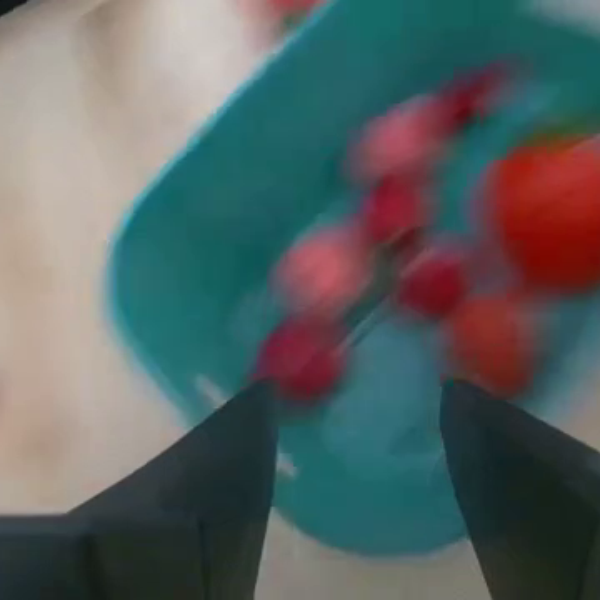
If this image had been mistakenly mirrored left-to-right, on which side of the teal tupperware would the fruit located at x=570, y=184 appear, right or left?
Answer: Left
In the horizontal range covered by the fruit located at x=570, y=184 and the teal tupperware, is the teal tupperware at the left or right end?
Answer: Left
